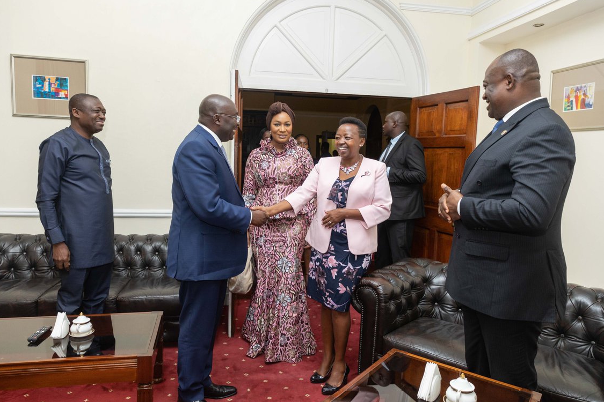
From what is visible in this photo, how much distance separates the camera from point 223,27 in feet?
14.3

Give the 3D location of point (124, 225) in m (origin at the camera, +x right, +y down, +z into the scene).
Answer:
(-1.78, 0.25, 4.32)

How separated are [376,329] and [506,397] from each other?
102cm

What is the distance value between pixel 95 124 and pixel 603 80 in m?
3.98

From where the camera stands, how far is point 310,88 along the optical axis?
4706mm

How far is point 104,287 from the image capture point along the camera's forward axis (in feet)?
9.81

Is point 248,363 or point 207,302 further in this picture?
point 248,363

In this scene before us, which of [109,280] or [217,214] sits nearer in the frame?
[217,214]

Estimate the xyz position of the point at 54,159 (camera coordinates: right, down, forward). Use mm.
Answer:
(-1516, -255, 2633)

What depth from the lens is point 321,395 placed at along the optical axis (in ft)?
8.70

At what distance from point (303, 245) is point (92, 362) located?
5.33ft

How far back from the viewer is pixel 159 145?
4.31 meters

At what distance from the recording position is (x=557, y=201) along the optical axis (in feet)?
4.97

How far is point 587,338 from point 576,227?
1.75 meters

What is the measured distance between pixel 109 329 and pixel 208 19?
3165mm

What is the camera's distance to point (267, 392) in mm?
2684

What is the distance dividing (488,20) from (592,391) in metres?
3.88

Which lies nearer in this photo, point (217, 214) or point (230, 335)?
point (217, 214)

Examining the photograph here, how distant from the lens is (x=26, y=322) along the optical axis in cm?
250

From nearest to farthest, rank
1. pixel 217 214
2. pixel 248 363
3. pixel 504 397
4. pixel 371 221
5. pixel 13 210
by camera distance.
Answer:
pixel 504 397
pixel 217 214
pixel 371 221
pixel 248 363
pixel 13 210

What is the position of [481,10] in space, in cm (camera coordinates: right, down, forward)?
(196, -208, 474)

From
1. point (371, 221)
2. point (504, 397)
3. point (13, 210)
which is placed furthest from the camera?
point (13, 210)

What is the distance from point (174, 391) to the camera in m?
2.67
